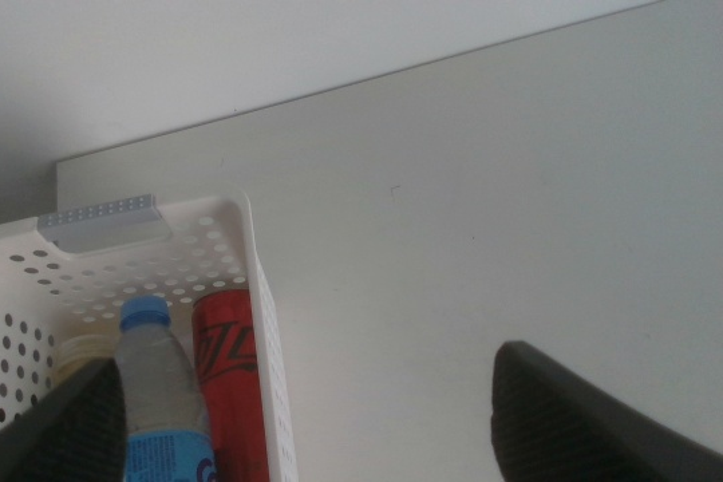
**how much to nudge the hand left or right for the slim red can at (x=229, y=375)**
Left 1.8 in

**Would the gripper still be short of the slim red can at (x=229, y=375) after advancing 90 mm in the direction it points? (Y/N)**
Y

